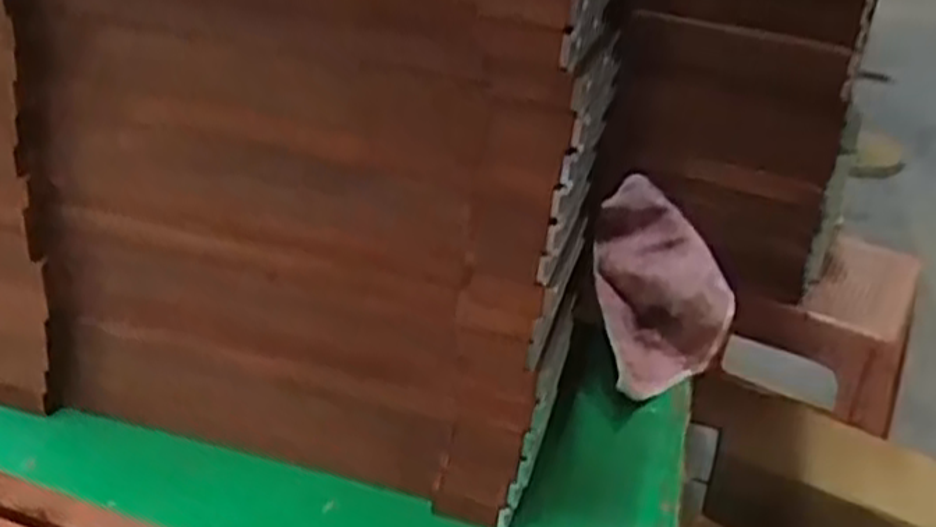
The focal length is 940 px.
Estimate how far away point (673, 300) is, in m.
0.571
